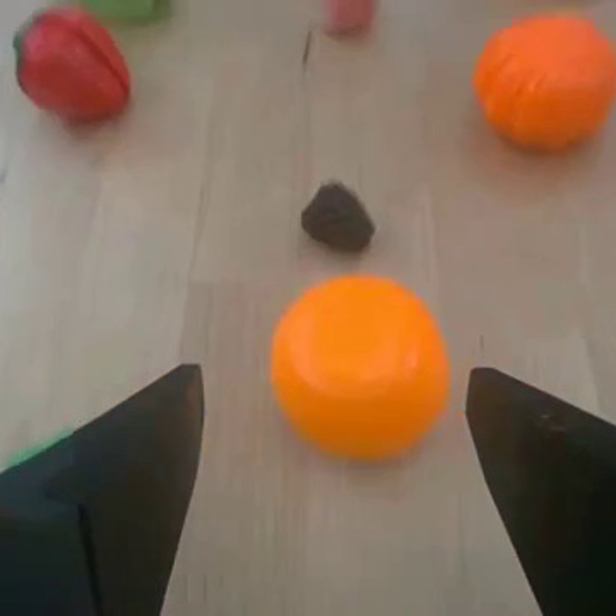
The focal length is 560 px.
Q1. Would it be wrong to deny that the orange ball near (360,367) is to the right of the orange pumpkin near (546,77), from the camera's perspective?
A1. no

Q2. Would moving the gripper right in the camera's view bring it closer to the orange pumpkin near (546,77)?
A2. yes

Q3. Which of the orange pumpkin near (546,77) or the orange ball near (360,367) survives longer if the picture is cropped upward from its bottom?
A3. the orange pumpkin

